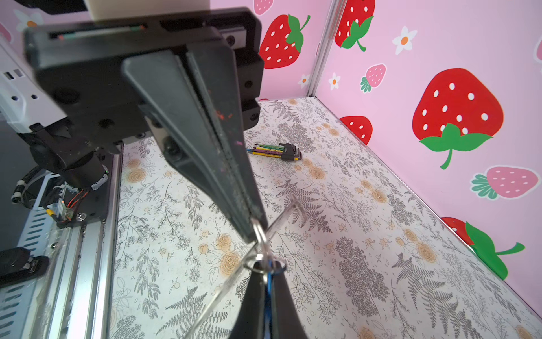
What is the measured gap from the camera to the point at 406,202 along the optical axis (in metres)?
0.512

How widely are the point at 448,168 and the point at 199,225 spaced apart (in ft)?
2.038

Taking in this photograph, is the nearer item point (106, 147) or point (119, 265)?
point (106, 147)

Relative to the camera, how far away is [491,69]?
397mm

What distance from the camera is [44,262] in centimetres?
30.0

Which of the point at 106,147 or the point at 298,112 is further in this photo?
the point at 298,112

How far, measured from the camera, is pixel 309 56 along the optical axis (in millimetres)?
780

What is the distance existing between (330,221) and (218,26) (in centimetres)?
42.3

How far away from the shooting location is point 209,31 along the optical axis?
8.8 cm

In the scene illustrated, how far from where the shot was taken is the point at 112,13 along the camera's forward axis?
0.266 feet

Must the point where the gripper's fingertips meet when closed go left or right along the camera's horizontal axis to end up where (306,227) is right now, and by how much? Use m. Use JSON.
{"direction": "right", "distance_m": 0.087}

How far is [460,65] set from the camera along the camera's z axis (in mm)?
438

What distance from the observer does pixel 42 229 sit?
0.332m

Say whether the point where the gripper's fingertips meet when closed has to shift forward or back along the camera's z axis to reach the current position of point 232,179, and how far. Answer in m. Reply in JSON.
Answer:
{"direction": "back", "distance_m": 0.019}

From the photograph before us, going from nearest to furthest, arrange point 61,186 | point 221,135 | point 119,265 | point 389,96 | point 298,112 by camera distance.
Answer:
point 221,135
point 119,265
point 61,186
point 389,96
point 298,112

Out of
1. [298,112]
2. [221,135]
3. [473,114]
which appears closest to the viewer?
[221,135]

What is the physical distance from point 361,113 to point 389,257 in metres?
0.461

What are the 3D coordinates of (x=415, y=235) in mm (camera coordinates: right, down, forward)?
(347, 157, 448)

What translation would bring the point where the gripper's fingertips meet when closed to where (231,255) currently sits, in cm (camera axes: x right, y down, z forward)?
(-6.7, 10.9, 26.2)

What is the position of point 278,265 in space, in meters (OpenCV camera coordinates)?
(0.005, 0.044, 0.089)

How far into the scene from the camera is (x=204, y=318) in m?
0.286

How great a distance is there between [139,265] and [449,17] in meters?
0.808

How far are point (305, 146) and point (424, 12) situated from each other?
17.02 inches

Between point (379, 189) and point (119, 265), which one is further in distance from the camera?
point (379, 189)

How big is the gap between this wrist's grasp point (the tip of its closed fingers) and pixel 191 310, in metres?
0.283

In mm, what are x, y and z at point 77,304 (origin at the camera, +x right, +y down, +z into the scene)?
(-279, 193, 279)

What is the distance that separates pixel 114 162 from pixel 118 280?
265mm
